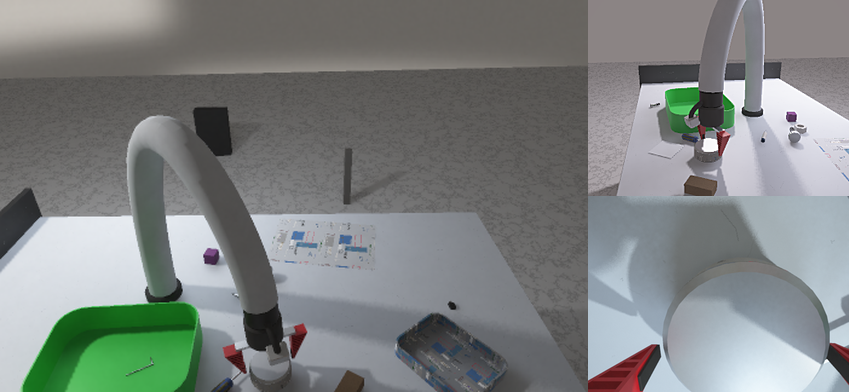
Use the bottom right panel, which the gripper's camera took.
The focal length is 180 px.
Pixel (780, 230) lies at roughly 10.4cm from the camera.
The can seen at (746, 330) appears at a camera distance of 8.5cm.
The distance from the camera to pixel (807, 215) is 10.1cm.
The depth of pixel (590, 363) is 13.9cm.
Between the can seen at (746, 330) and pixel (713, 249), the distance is 5.4cm.
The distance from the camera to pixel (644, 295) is 12.1cm.
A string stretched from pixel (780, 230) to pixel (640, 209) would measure 8.4cm.
